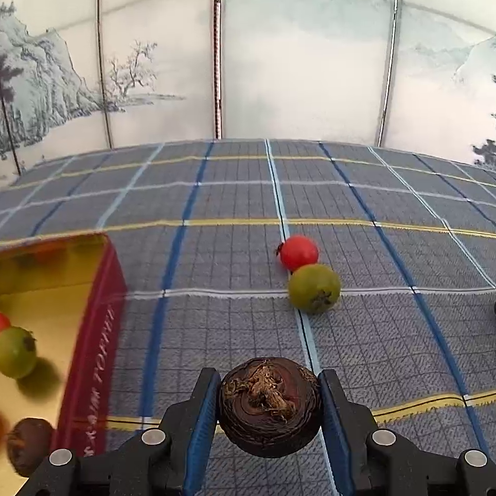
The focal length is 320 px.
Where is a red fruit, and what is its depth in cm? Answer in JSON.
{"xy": [298, 251], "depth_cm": 25.1}
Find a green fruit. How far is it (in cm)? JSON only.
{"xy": [315, 283], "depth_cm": 21.3}
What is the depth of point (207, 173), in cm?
43.1
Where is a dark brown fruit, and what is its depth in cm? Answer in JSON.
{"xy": [269, 404], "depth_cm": 9.6}
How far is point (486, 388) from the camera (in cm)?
17.9
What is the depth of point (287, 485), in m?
0.139
